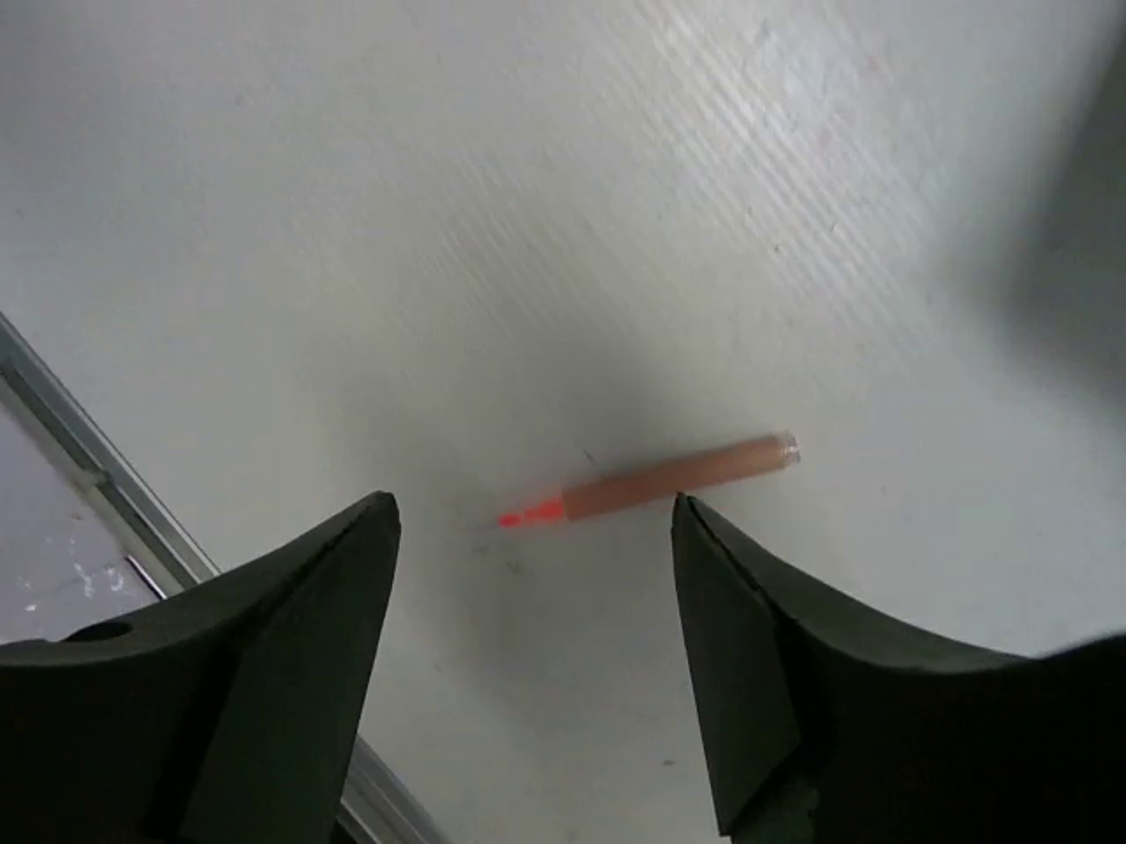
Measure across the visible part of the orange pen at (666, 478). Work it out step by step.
Actual span ≈ 11.0 cm
Edges: (498, 521), (798, 445)
Span in pixels = √((798 - 498)² + (521 - 445)²) = 309 px
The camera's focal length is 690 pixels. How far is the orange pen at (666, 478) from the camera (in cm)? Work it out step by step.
Distance from the camera = focal length × actual span / span in pixels = 690 × 11.0 / 309 = 24.6 cm
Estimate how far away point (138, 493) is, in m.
0.281
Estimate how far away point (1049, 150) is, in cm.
19.8
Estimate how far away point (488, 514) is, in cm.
25.7
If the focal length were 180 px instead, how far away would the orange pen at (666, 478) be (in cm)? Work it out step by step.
Distance from the camera = focal length × actual span / span in pixels = 180 × 11.0 / 309 = 6.4 cm
